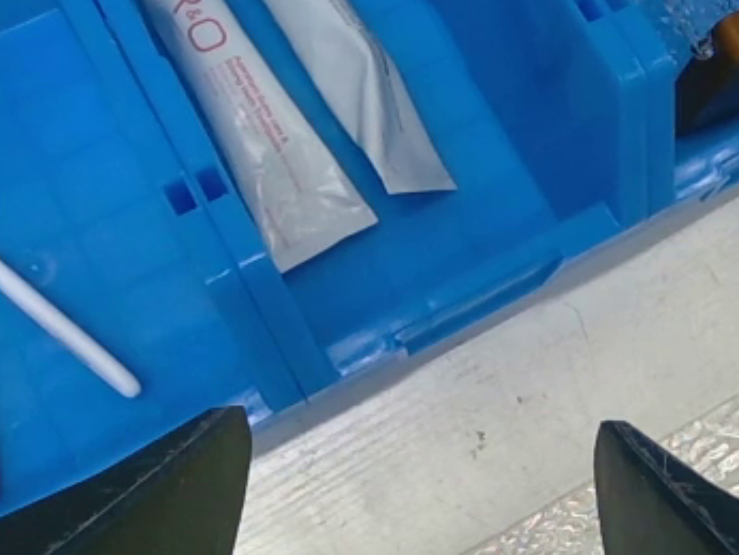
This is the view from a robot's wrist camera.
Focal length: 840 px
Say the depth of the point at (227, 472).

Approx. 13.9 centimetres.

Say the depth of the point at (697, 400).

Approx. 36.0 centimetres.

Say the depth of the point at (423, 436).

Approx. 35.6 centimetres.

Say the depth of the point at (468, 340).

Approx. 36.7 centimetres.

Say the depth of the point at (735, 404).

Approx. 35.9 centimetres.

